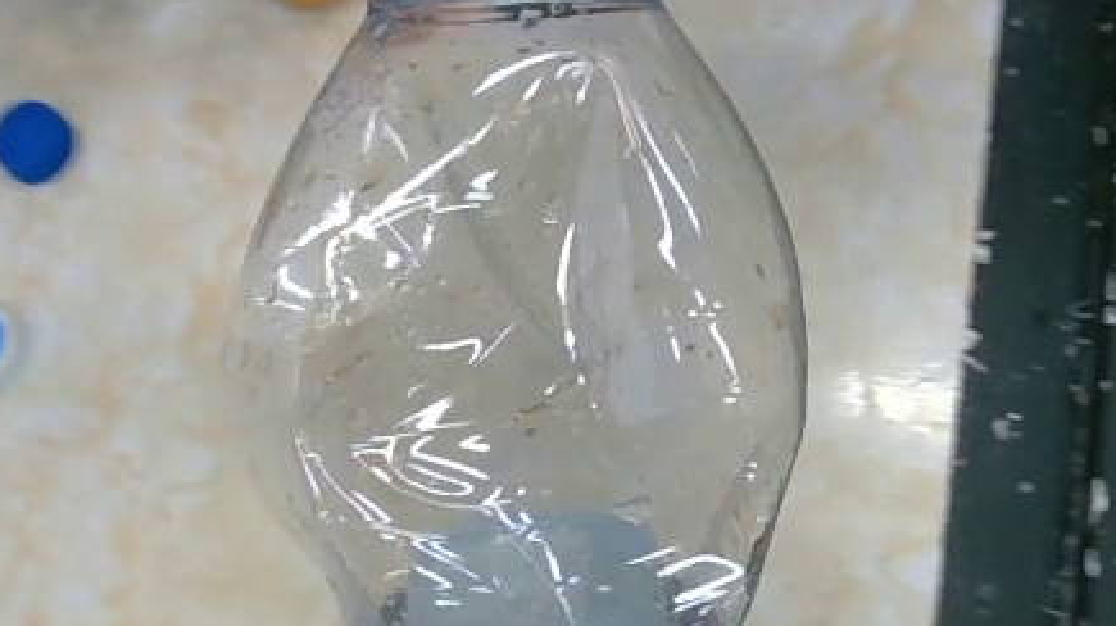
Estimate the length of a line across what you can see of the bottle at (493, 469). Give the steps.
Real size ≈ 4.6 cm
Edge pixels: (255, 469), (788, 469)
Size in the image = 788 - 255 = 533 px
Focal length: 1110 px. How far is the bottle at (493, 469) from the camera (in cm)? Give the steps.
Depth = focal length × real size / size in the image = 1110 × 4.6 / 533 = 9.6 cm
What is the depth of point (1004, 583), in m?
0.324
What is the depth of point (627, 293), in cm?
9.0
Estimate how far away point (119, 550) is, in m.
0.374
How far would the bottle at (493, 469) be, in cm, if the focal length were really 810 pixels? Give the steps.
Depth = focal length × real size / size in the image = 810 × 4.6 / 533 = 7.0 cm
